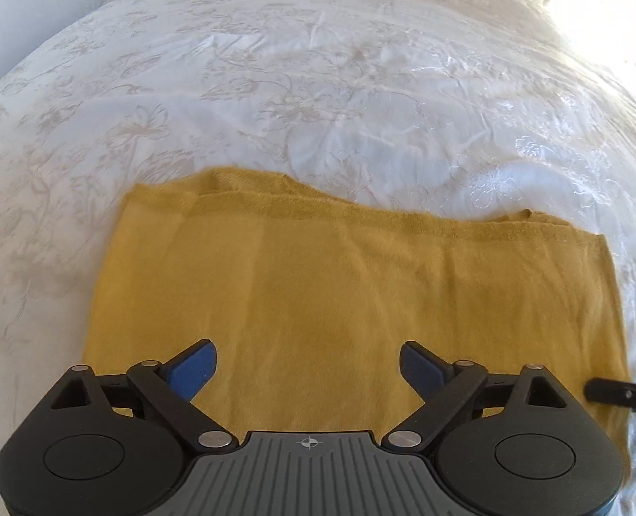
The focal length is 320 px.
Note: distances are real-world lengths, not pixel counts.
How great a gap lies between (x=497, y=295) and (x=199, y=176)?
9.43 inches

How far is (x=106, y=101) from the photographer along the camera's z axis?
0.951 feet

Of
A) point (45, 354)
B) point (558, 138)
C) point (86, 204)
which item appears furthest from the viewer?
point (558, 138)

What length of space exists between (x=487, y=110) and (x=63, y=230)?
456mm

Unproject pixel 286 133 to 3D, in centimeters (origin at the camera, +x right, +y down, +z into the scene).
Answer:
(-2.6, -10.9, 26.3)

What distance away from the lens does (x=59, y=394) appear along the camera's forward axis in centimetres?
6.3

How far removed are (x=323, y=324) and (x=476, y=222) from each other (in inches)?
5.92

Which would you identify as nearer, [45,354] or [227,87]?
[45,354]

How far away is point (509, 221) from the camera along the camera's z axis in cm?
23.1

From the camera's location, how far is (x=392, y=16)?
19.46 inches

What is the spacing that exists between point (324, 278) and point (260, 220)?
0.061 metres

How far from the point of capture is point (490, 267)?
0.209 meters

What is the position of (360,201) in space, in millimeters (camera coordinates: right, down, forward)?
(32, -43, 237)

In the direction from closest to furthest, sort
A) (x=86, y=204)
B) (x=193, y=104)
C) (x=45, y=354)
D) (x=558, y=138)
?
(x=45, y=354), (x=86, y=204), (x=193, y=104), (x=558, y=138)

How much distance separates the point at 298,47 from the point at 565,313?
0.433 meters

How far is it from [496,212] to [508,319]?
9.6 centimetres

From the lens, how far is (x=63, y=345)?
0.164m

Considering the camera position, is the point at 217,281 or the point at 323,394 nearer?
the point at 323,394

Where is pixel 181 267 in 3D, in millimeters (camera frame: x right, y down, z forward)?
(-89, 6, 195)

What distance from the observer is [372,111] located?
0.286 m

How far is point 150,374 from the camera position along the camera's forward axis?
8.2cm

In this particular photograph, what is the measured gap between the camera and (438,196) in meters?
0.243

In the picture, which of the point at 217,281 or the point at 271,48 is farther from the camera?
the point at 271,48
